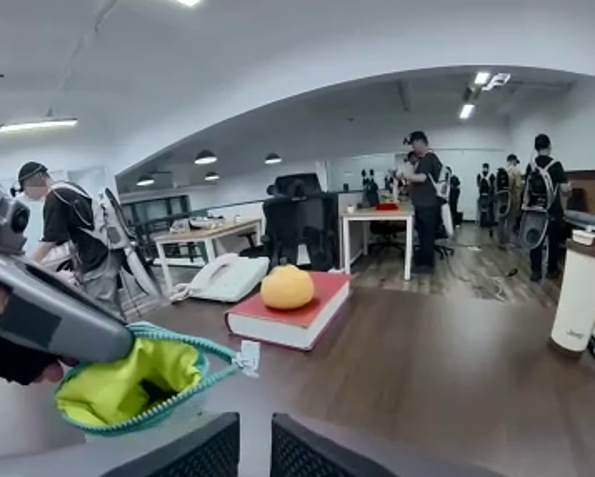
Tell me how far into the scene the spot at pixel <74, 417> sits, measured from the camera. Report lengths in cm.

9.3 cm

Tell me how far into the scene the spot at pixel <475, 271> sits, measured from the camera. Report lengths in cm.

293.0 cm

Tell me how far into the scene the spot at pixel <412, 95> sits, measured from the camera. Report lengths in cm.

516.1 cm

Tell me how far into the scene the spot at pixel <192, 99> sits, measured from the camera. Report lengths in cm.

332.3 cm

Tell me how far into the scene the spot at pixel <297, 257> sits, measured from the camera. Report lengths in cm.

192.9 cm

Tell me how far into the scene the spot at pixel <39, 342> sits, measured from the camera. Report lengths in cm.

8.1 cm

